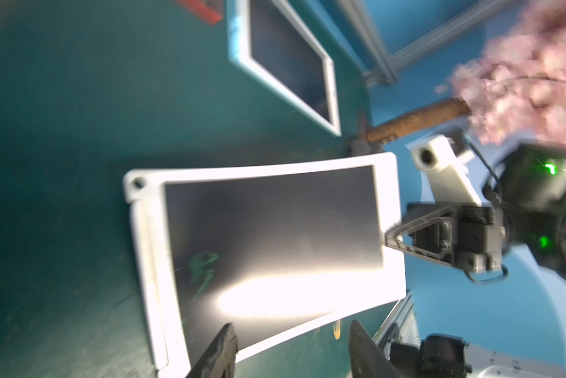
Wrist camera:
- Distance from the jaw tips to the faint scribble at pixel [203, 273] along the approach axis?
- 0.073 m.
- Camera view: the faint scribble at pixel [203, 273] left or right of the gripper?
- Left.
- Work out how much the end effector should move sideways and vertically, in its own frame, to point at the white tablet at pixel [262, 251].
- 0.029 m to the left, 0.037 m down.
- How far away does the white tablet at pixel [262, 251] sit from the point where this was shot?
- 0.198 m.
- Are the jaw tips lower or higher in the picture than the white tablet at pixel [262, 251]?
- Lower.
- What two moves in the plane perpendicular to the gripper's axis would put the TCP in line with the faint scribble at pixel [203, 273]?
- 0.075 m to the left, 0.040 m down.
